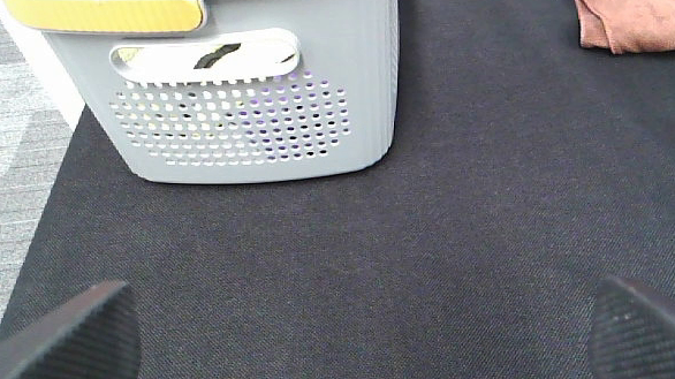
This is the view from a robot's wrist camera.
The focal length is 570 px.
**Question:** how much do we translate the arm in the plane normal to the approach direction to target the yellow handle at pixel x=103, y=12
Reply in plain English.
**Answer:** Adjust 13.4 centimeters to the left and 4.3 centimeters up.

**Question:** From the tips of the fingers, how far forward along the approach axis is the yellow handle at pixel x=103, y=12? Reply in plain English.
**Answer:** Roughly 21.1 centimeters ahead of the tips.

